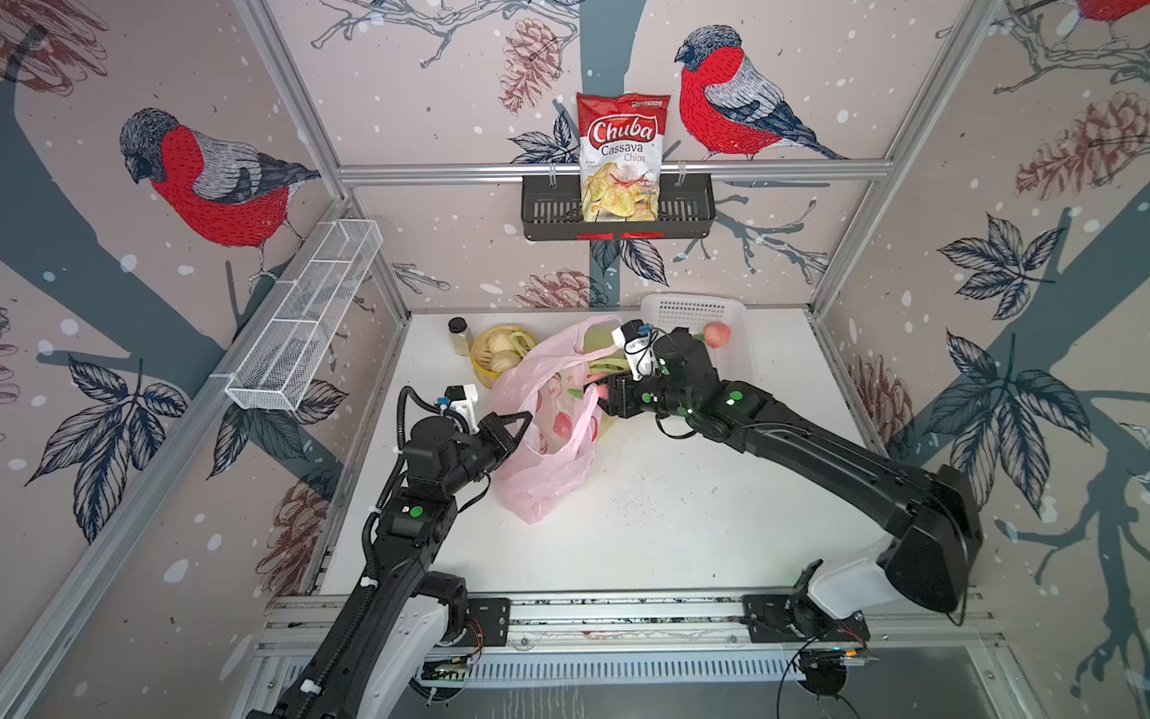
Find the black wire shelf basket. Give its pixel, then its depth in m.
(551, 206), 0.958 m
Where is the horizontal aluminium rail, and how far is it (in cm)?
(780, 170), 96.7 cm
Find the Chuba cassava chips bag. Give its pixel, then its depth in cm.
(621, 175), 87.0 cm
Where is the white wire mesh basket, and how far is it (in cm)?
(302, 312), 80.0 cm
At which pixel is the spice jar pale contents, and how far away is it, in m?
(460, 334), 1.072 m
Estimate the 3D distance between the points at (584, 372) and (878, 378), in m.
0.72
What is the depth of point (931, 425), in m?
0.88
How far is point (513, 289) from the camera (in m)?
1.23
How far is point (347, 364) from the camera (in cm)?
101.9
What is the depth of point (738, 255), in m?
1.17
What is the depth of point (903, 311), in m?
0.94
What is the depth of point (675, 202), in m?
0.96
